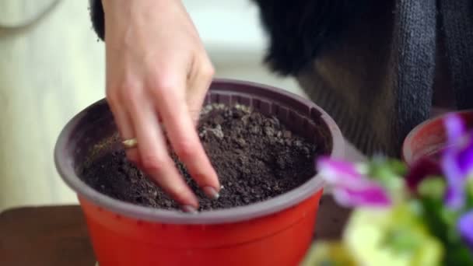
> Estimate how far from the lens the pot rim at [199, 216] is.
~61.1 centimetres
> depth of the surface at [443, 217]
~38.4 centimetres
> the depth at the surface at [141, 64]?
~64.5 centimetres
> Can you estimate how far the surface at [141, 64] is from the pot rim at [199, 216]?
~11.8 centimetres
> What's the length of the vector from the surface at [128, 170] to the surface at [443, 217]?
~44.7 centimetres
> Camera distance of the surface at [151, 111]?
~63.6 centimetres
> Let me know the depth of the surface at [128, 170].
~79.2 centimetres
